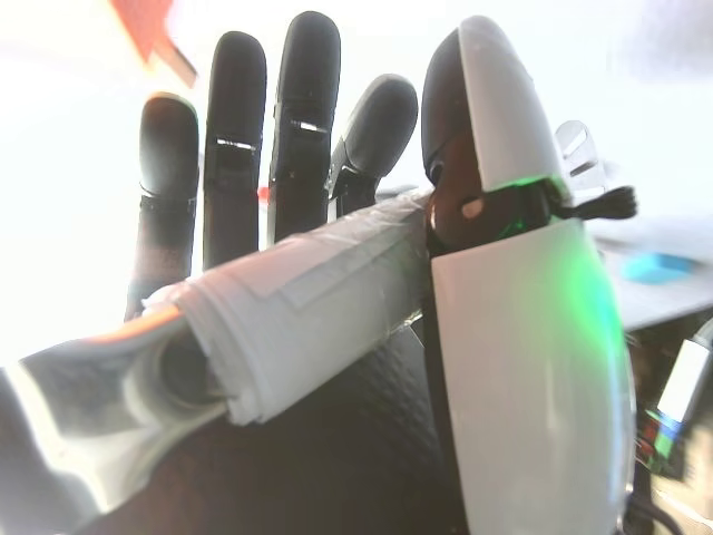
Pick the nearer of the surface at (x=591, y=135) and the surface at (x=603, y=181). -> surface at (x=591, y=135)
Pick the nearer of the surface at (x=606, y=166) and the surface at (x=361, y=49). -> surface at (x=361, y=49)
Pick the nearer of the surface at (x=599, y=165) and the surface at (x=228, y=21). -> surface at (x=228, y=21)
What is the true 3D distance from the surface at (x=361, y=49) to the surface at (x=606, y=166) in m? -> 0.180
